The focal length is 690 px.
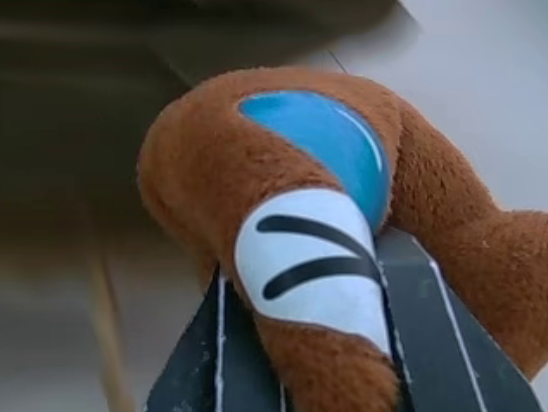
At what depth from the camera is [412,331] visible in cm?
6.8

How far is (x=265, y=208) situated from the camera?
0.239ft

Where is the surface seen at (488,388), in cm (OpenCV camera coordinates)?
(2.0, 1.7, 6.4)

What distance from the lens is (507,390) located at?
0.065 m

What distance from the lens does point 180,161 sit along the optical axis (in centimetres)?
8.8

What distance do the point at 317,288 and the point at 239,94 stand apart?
0.138 ft

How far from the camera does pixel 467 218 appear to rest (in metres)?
0.111

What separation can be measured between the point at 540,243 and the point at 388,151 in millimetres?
26

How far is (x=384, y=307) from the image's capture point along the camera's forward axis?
0.071 meters

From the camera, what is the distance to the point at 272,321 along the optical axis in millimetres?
67

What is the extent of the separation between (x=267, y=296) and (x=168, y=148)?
3.4 cm

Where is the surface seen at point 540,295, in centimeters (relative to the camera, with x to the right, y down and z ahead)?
(3.8, 1.3, 9.9)

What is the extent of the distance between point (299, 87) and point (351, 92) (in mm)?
10

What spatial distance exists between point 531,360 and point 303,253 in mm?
52

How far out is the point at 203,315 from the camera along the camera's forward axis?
0.230 feet

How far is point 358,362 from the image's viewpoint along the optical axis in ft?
0.208

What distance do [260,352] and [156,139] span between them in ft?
0.147

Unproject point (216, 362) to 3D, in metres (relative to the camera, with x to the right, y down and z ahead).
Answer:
(-0.005, 0.015, 0.066)
